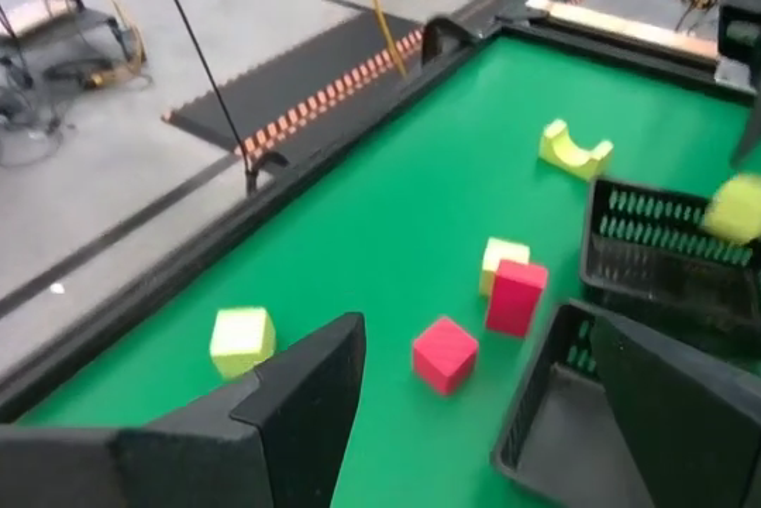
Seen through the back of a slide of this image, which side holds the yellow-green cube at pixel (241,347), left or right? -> right
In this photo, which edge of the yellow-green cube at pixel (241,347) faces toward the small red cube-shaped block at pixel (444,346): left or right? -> right
